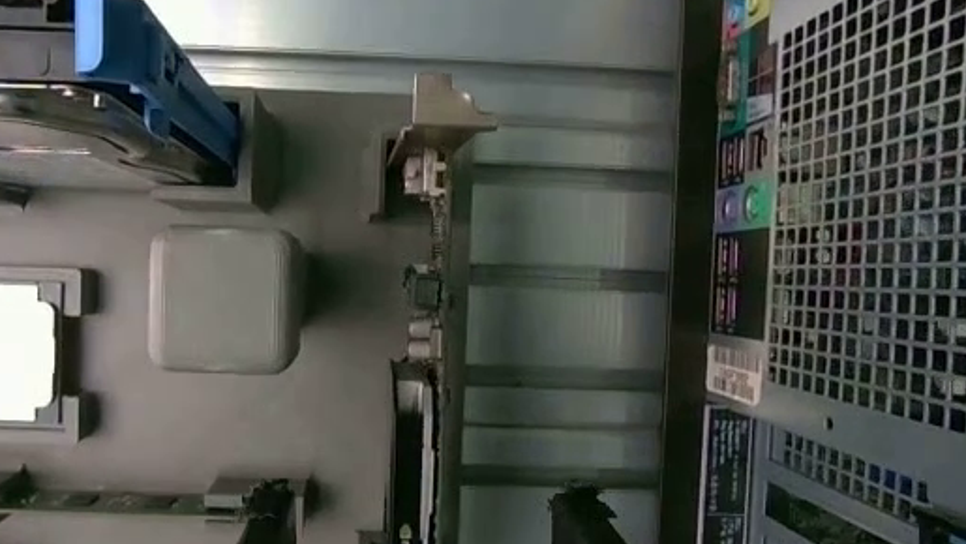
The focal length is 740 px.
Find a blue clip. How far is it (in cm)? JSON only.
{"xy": [113, 59], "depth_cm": 12.7}
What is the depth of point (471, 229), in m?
0.29
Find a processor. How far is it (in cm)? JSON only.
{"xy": [0, 349], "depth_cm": 26.6}
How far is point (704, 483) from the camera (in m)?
0.28
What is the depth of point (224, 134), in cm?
22.7
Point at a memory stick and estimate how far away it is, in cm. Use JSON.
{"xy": [105, 496], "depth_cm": 27.7}
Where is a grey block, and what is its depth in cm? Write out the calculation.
Pixel: (224, 301)
Edge pixels: (149, 300), (302, 300)
Span in the image = 302 - 149 = 153 px
True span ~ 3.0 cm
Distance = focal length * true span / span in the image = 740 * 3.0 / 153 = 14.5 cm
